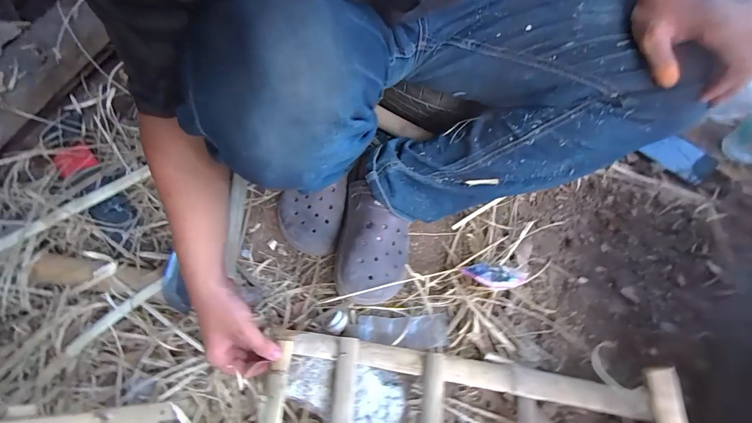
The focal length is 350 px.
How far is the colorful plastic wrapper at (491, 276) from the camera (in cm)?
51.4
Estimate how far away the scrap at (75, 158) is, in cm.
59.6
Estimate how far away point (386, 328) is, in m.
0.47
